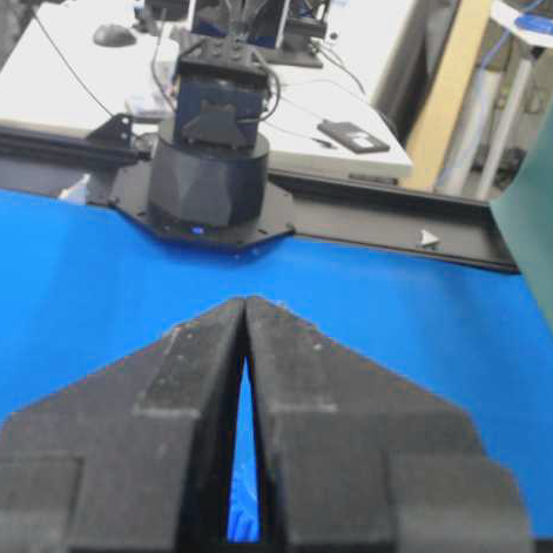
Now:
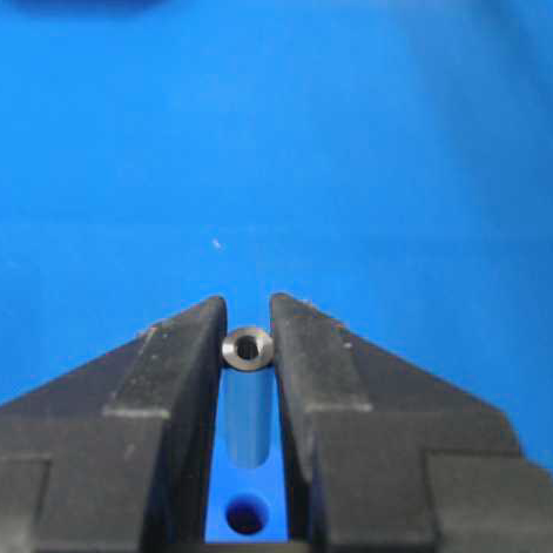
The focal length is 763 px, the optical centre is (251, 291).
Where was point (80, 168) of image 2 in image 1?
hidden
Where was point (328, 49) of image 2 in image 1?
[364, 300]
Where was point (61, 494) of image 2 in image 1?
on the gripper
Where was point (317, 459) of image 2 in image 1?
on the gripper
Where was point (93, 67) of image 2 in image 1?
[224, 290]
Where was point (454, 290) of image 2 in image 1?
hidden
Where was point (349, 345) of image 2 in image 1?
on the gripper
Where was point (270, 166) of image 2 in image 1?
hidden
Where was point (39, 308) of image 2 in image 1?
hidden
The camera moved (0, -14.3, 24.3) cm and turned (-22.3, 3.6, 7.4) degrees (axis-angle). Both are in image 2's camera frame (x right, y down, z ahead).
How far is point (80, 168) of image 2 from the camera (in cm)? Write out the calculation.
Match in image 1: hidden, so can't triangulate
Estimated depth ≈ 37.2 cm
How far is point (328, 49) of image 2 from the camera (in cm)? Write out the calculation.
Match in image 1: (364, 300)
Lens distortion: small
Corrected for the turn = (364, 300) rotated by (22.3, -3.6, -7.4) degrees = (302, -23)
Shift in y = -23 - 49 = -72 px
Pixels from centre = -23 - 291 = -314 px
Depth = (focal length * move down - pixels from centre * move ahead) / shift = (763 * (-14.3) - (-314) * 24.3) / (-72) = (-10910.9 - (-7630.2)) / (-72) = -3280.7 / (-72) = 45.6 cm
